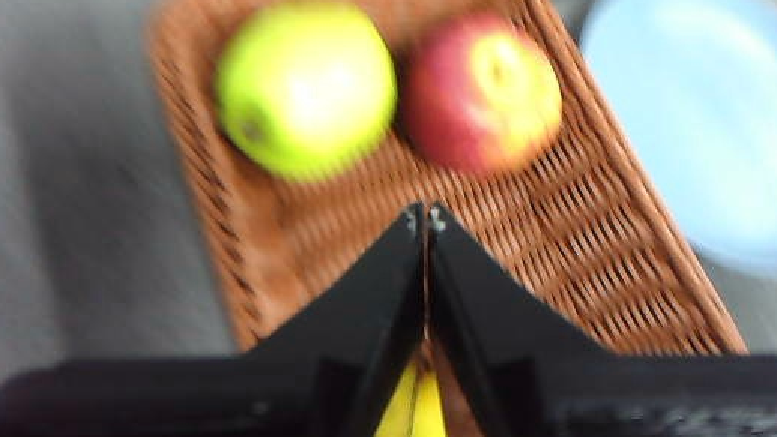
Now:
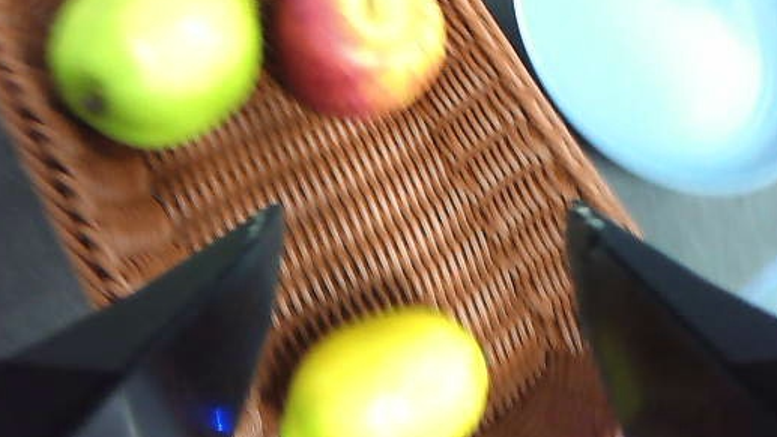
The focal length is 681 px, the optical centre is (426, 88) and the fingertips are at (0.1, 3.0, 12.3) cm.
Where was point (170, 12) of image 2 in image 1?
[326, 57]
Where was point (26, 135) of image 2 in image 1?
[193, 151]
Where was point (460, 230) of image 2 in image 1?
[550, 294]
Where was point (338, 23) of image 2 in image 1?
[469, 83]
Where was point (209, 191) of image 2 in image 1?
[328, 227]
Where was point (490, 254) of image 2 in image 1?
[578, 322]
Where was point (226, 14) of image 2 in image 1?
[369, 64]
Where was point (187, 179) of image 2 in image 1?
[309, 214]
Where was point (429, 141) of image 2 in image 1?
[527, 205]
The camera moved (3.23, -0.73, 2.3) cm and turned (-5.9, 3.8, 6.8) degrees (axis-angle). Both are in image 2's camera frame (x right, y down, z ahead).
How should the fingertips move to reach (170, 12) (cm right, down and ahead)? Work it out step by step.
Same point in image 1: (326, 57)
Lens distortion: small
Corrected for the turn = (326, 57) rotated by (5.9, -3.8, -6.8) degrees = (271, 1)
Parallax in x = 271 - 170 = 101 px
Pixels from centre = 271 - 426 = -155 px
Depth = (focal length * move right - pixels from centre * move ahead) / parallax = (681 * 3.23 - (-155) * 2.3) / 101 = (2199.63 - (-356.5)) / 101 = 2556.13 / 101 = 25.3 cm
Right of the camera = (x - centre x) * depth / focal length = (170 - 426) * 25.3 / 681 = -9.5 cm
Down from the camera = (y - centre y) * depth / focal length = (12 - 88) * 25.3 / 681 = -2.8 cm
From the fingertips = (right, down, depth) - fingertips = (-9.5, -2.8, 25.3) - (0.1, 3.0, 12.3) = (-9.6, -5.8, 13.0) cm
Between the fingers? no
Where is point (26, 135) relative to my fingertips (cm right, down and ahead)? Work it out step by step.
Same point in image 1: (193, 151)
Lens distortion: small
Corrected for the turn = (193, 151) rotated by (5.9, -3.8, -6.8) degrees = (148, 112)
Parallax in x = 148 - 26 = 122 px
Pixels from centre = 148 - 426 = -278 px
Depth = (focal length * move right - pixels from centre * move ahead) / parallax = (681 * 3.23 - (-278) * 2.3) / 122 = (2199.63 - (-639.4)) / 122 = 2839.03 / 122 = 23.3 cm
Right of the camera = (x - centre x) * depth / focal length = (26 - 426) * 23.3 / 681 = -13.7 cm
Down from the camera = (y - centre y) * depth / focal length = (135 - 88) * 23.3 / 681 = 1.6 cm
From the fingertips = (right, down, depth) - fingertips = (-13.7, 1.6, 23.3) - (0.1, 3.0, 12.3) = (-13.8, -1.4, 11.0) cm
Between the fingers? no
